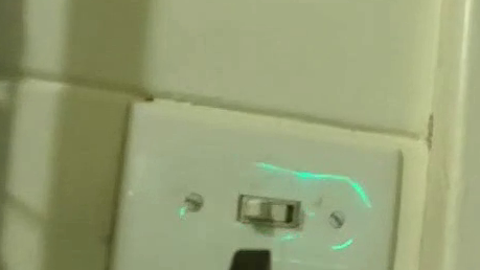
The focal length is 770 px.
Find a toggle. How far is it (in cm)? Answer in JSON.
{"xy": [269, 212], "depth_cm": 30.4}
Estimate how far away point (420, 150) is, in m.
0.34
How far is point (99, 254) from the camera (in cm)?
27.9
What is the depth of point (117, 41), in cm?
28.4
